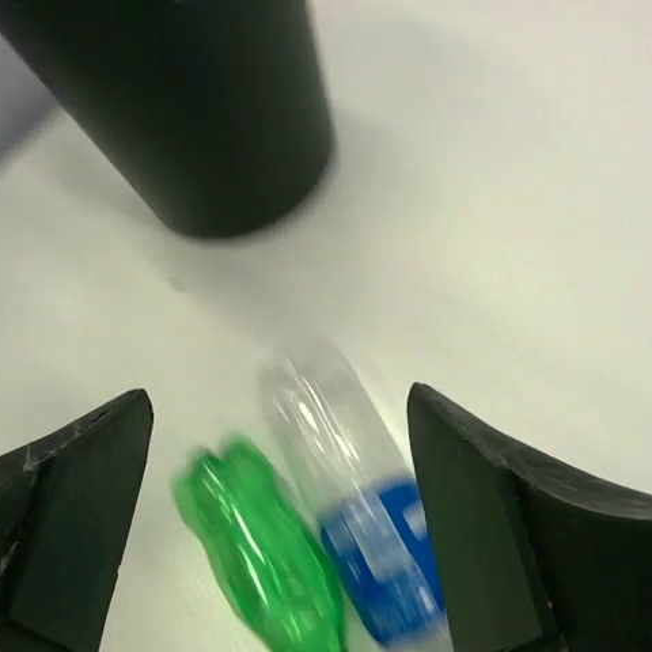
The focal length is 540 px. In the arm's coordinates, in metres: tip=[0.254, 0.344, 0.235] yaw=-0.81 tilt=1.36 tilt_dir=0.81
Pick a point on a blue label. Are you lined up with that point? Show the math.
Blue label: pixel (374, 535)
Where the gripper would land, going straight down: (356, 495)
Offset right in the image: about 0.007 m
Offset up in the image: about -0.020 m
Image right, in the arm's axes = (cos(yaw), sin(yaw)) = (cos(-0.81), sin(-0.81)) = (0.689, -0.724)
Image up, in the arm's axes = (-sin(yaw), cos(yaw)) = (0.724, 0.689)
Move = offset right * image right + offset up * image up = 0.007 * (0.689, -0.724) + (-0.020) * (0.724, 0.689) = (-0.010, -0.019) m
Target = tip + move = (0.254, 0.344) + (-0.010, -0.019) = (0.244, 0.325) m
Distance to move = sqrt((-0.010)^2 + (-0.019)^2) = 0.021 m
Lined up (within 0.02 m)? 0.021 >= 0.02, so no
